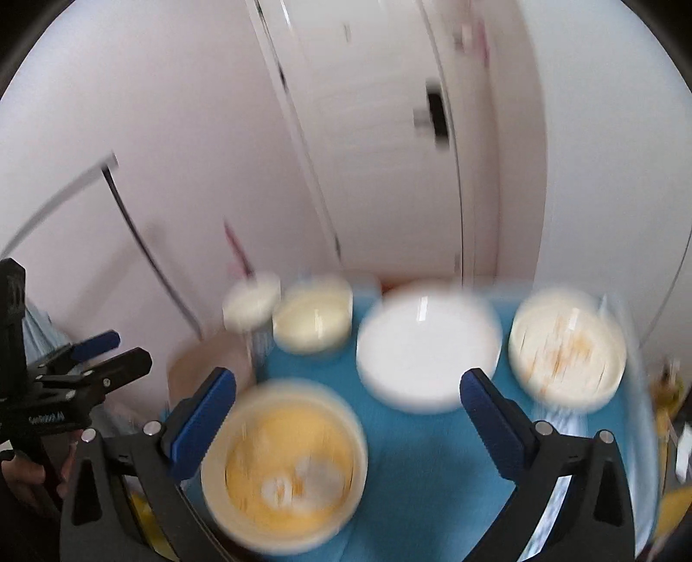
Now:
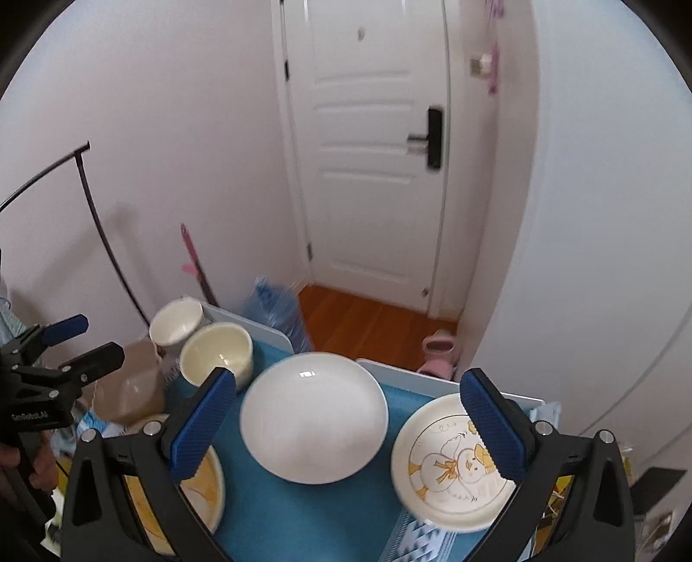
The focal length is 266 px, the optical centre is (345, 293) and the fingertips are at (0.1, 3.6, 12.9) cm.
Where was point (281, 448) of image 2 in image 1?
[404, 385]
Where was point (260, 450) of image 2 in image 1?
[384, 391]
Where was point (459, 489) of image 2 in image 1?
[573, 372]
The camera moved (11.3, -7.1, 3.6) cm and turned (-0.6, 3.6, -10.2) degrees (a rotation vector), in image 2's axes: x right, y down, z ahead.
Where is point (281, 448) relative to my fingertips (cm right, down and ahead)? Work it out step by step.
Match in image 1: (404, 385)
Lens distortion: too large to triangulate
Depth ≈ 27.5 cm
Right of the camera ≈ -7.7 cm
Down from the camera ≈ 18.8 cm
Offset = (right, down, depth) - fingertips = (-7.7, 18.8, 27.5) - (0.1, 3.6, 12.9) = (-7.8, 15.2, 14.6) cm
Between the fingers? no
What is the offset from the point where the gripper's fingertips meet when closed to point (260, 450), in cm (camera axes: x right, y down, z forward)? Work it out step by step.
Match in image 1: (384, 391)
Lens distortion: too large to triangulate
Depth ≈ 26.8 cm
Right of the camera ≈ -10.3 cm
Down from the camera ≈ 19.0 cm
Offset = (right, down, depth) - fingertips = (-10.3, 19.0, 26.8) - (0.1, 3.6, 12.9) = (-10.4, 15.4, 13.9) cm
Between the fingers? no
